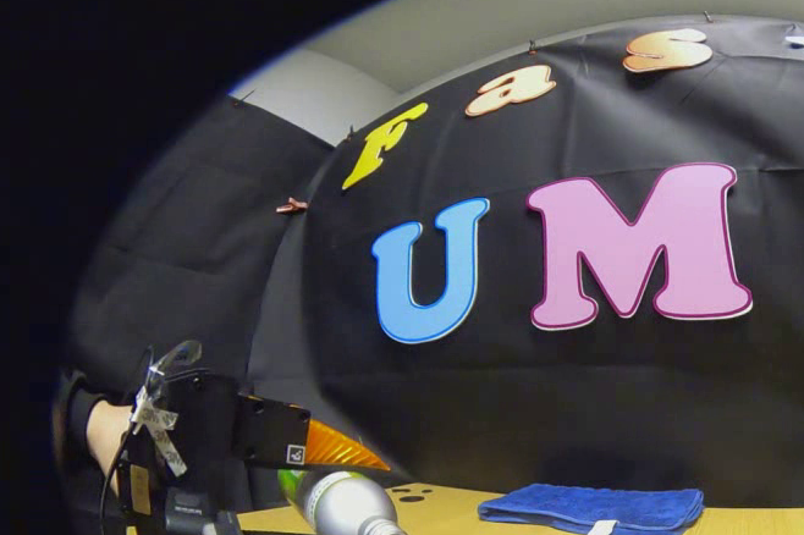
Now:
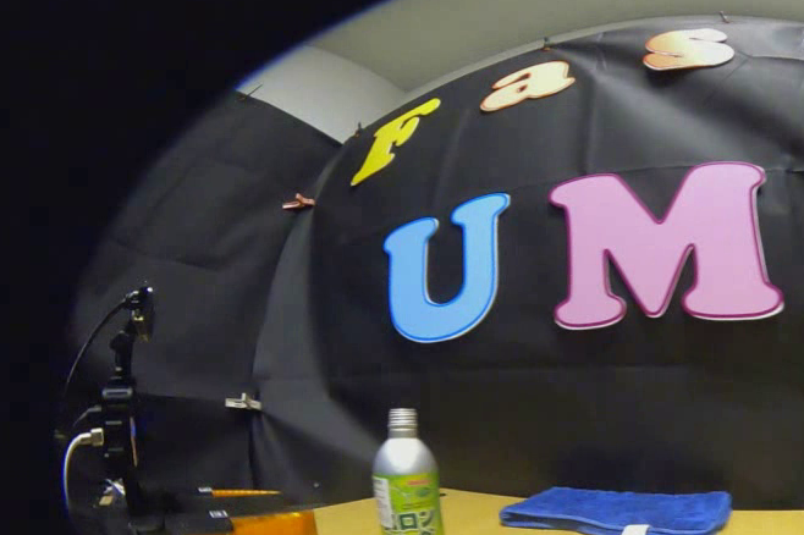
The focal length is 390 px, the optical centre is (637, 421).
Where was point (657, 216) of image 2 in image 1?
[630, 219]
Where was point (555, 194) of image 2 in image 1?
[532, 199]
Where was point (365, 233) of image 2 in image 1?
[354, 237]
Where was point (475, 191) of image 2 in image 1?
[458, 195]
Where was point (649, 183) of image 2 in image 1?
[622, 186]
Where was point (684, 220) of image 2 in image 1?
[656, 222]
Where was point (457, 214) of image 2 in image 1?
[440, 218]
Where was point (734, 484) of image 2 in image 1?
[707, 481]
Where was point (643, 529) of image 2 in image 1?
[611, 524]
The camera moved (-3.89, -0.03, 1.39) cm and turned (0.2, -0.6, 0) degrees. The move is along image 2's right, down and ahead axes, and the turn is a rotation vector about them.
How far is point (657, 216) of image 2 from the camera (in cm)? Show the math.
Match in image 1: (630, 219)
Lens distortion: too large to triangulate
Depth by eye: about 56.6 cm
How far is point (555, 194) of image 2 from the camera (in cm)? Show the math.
Match in image 1: (532, 199)
Lens distortion: too large to triangulate
Depth by eye: about 59.3 cm
